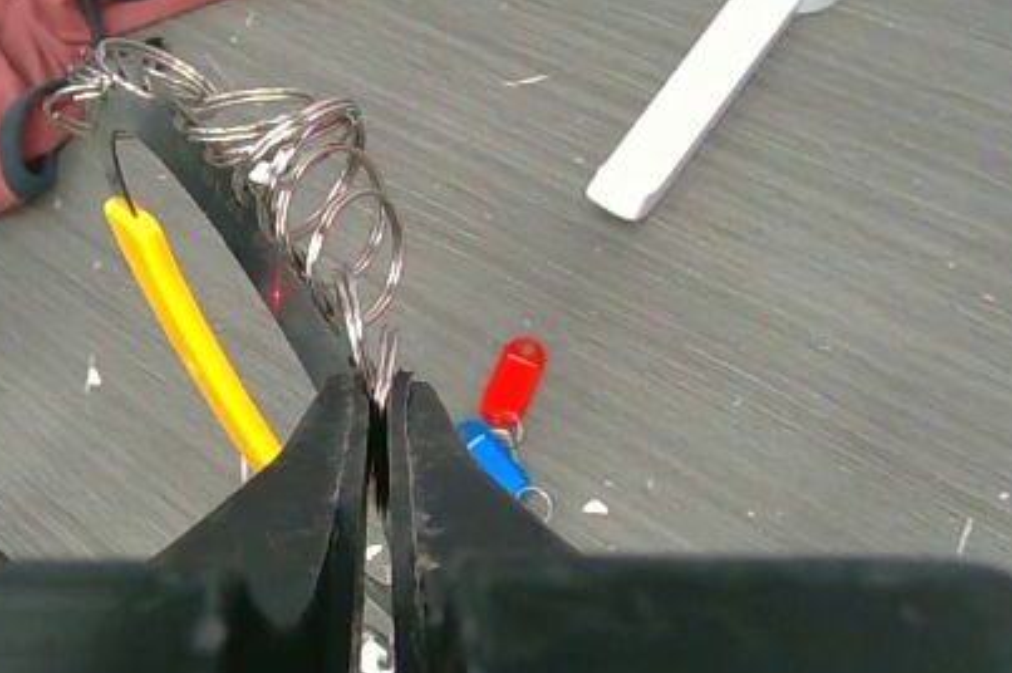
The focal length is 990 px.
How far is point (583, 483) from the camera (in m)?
0.455
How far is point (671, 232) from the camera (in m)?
0.496
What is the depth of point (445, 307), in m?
0.509
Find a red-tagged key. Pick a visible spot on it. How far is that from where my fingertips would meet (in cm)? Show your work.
Where the fingertips would meet: at (378, 400), depth ≈ 14.9 cm
Red-tagged key: at (521, 365), depth ≈ 48.1 cm
Forward = object depth − fingertip depth = 48.1 − 14.9 = 33.2 cm
Right of the fingertips ≈ 6.4 cm
Down from the fingertips ≈ 2.2 cm
Straight-line distance = √(forward² + right² + down²) = √(33.2² + 6.4² + 2.2²) = 33.9 cm
